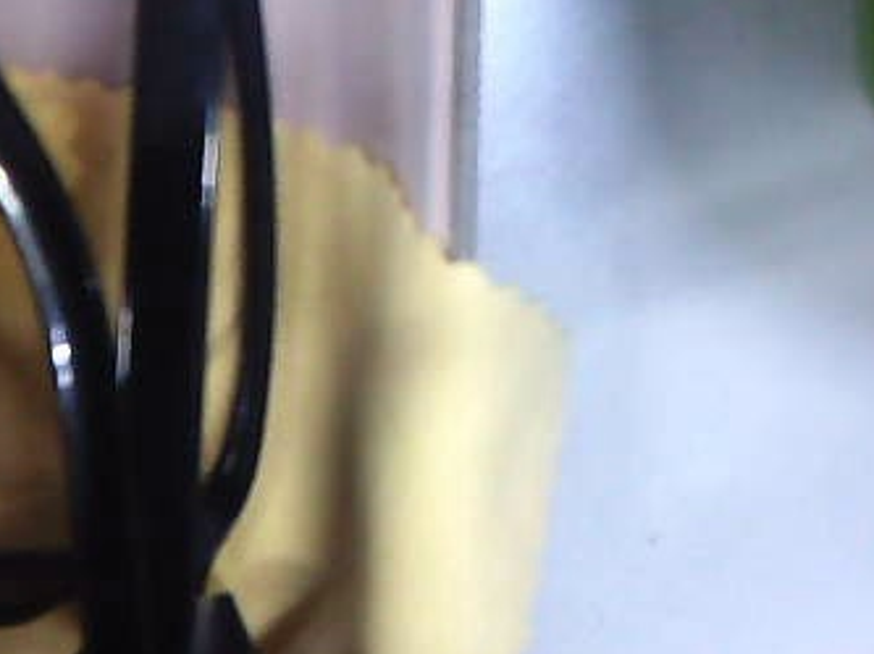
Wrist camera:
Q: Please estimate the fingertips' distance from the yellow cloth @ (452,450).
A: 30 mm
